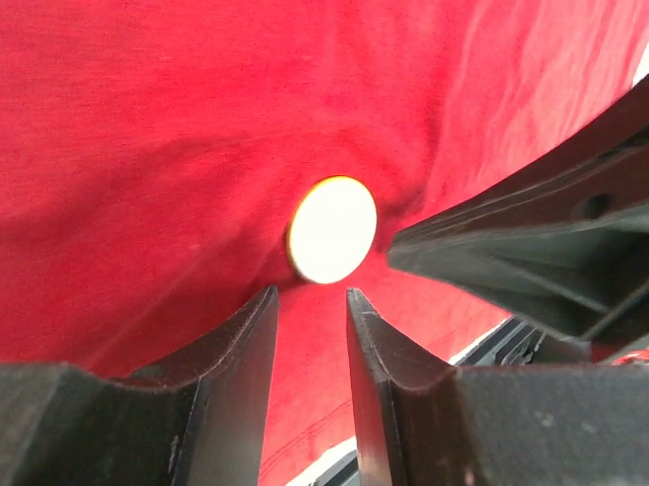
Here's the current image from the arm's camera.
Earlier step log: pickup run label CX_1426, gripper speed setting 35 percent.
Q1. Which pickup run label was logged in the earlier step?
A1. The logged pickup run label was CX_1426.

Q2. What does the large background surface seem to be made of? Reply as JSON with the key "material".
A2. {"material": "fabric"}

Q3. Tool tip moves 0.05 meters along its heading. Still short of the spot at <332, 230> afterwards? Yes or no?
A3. no

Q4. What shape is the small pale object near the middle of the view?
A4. Round, like a disc

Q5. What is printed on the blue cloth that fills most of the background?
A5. The cloth is red, with no visible print.

